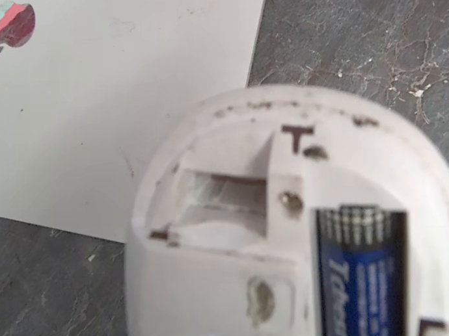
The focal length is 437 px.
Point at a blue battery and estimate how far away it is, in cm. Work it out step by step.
Location: (362, 322)
Edges: (321, 326), (405, 326)
Size in pixels = 405 - 321 = 84 px
Real size ≈ 1.3 cm
Depth = focal length × real size / size in pixels = 437 × 1.3 / 84 = 6.8 cm
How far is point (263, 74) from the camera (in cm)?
26.9
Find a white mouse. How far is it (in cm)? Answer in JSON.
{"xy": [236, 270], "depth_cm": 6.9}
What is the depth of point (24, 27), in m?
0.277
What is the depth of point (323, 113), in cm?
7.0
